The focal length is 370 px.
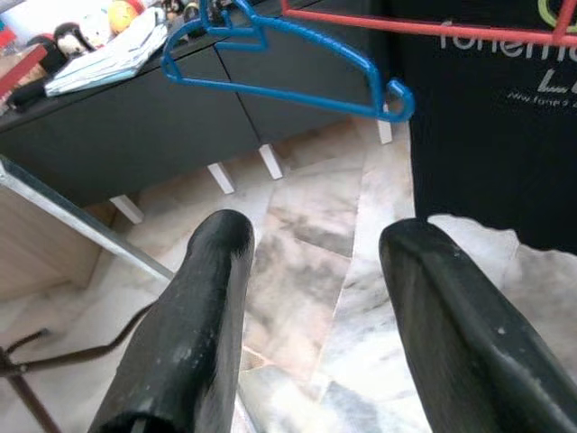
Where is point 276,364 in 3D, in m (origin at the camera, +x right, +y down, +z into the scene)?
(-0.041, 0.362, 0.857)

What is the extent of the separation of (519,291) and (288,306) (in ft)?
1.80

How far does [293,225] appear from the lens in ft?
3.66

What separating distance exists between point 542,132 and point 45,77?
4.040 feet

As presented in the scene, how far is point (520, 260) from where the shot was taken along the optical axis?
2.830 ft

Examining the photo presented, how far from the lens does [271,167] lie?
1238 mm

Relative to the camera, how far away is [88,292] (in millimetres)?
1205

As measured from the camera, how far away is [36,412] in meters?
0.69

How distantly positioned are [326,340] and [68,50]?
1127mm

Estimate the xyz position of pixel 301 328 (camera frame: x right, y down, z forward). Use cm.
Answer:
(1.9, 28.8, 89.7)

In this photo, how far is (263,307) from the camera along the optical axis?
3.172ft

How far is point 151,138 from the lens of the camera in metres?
1.01

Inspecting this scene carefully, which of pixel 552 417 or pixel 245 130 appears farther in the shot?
pixel 245 130

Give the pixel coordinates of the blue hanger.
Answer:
(270, 54)

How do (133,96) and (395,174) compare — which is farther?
(395,174)

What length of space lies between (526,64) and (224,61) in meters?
0.66

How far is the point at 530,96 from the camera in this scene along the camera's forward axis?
0.47m

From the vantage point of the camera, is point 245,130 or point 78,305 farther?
point 78,305
